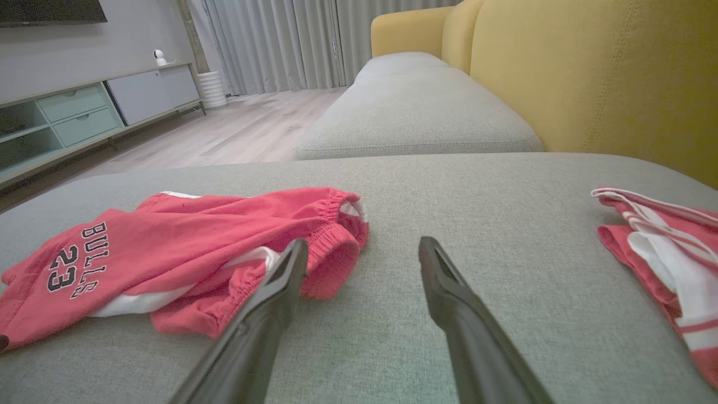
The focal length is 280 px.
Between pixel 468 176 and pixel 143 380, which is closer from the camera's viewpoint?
pixel 143 380

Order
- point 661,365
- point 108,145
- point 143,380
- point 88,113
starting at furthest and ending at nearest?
point 108,145, point 88,113, point 143,380, point 661,365

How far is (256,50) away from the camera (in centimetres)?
338.1

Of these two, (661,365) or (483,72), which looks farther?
(483,72)

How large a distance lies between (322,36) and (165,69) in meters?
1.75

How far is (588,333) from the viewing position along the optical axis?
15.9 cm

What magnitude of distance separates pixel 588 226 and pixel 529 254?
2.80 inches

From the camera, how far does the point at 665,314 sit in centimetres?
16.2

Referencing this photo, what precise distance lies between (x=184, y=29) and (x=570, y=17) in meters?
3.59

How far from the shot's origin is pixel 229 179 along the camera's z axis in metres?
0.39

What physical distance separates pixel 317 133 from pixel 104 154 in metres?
2.28

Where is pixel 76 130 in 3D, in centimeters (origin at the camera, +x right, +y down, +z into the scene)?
(-178.9, -59.5, 166.2)

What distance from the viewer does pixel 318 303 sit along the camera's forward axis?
193 mm

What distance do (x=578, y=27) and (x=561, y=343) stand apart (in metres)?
0.60

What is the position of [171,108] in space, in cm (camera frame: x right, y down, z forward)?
(-163.6, -101.3, 235.6)

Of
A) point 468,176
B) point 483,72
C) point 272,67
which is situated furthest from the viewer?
point 272,67

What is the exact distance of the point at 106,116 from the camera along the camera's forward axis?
1.83m

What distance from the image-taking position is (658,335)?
0.503ft

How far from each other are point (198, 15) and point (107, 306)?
4.00m

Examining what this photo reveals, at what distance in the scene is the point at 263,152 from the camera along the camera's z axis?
1648 millimetres

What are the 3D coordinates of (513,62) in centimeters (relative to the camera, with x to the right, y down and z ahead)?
(44.5, -46.8, 78.3)

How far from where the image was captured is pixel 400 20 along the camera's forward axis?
2358 millimetres

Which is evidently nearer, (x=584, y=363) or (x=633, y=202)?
(x=584, y=363)
